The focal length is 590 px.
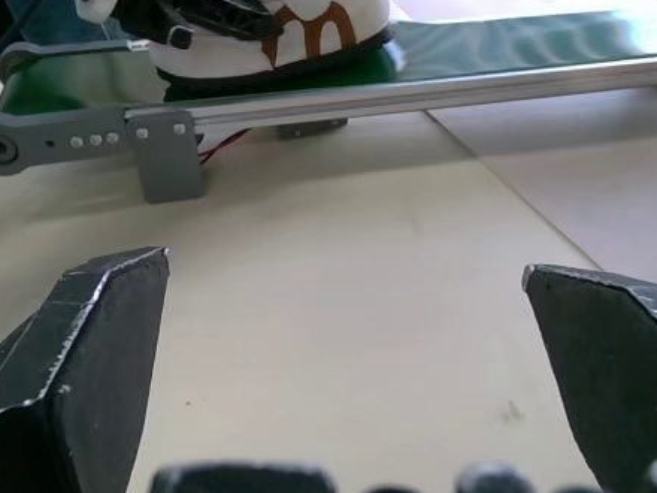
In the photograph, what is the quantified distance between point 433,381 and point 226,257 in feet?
0.45

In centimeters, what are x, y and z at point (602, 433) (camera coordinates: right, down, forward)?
(3.8, 2.6, 8.2)

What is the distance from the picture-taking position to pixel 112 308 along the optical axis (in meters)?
0.07

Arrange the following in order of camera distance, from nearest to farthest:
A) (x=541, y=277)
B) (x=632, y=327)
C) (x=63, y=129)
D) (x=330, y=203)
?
(x=632, y=327) < (x=541, y=277) < (x=63, y=129) < (x=330, y=203)

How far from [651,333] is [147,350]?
0.225 feet

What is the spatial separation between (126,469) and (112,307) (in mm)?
22

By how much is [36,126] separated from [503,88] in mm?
271

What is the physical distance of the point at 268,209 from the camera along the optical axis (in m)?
0.38

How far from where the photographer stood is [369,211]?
38.4 cm

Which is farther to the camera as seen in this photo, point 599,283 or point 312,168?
point 312,168

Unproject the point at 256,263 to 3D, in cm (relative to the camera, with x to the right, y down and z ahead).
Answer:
(-4.2, 1.0, 34.2)

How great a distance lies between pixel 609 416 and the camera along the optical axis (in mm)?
81

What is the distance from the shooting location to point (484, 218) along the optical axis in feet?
1.25

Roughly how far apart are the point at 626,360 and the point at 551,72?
0.34m

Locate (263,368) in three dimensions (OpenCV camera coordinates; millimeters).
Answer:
(-31, 59, 285)

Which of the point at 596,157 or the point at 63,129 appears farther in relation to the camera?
the point at 596,157

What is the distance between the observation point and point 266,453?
251 mm

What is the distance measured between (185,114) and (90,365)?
27.6 cm

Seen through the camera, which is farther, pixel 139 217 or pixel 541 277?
pixel 139 217

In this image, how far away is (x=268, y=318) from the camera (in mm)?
310

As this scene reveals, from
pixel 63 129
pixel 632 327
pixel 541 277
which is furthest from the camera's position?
pixel 63 129

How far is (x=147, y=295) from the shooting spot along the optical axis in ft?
0.29

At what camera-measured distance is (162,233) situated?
1.175 feet
